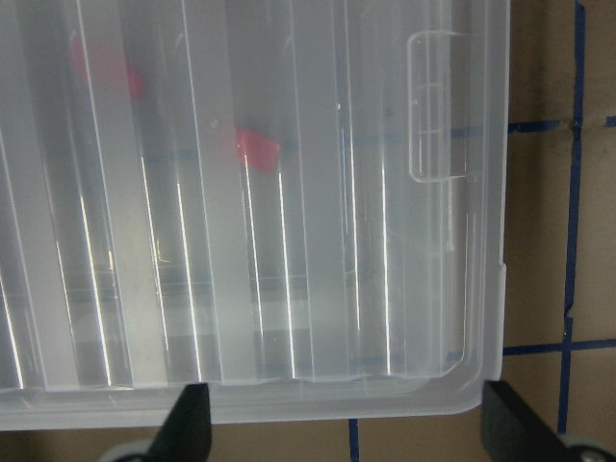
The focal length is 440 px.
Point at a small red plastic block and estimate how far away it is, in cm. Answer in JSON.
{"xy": [257, 151], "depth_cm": 35.9}
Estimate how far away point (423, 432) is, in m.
0.508
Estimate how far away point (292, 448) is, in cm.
50.9
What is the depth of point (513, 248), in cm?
46.7
